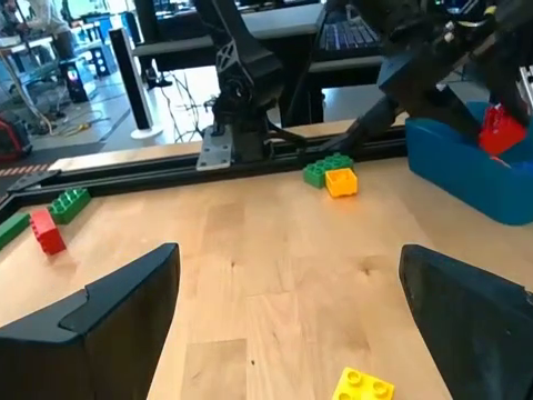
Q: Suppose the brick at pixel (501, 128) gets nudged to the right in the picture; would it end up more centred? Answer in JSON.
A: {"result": "no"}
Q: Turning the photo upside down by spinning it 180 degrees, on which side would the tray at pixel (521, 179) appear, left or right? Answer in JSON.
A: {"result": "left"}
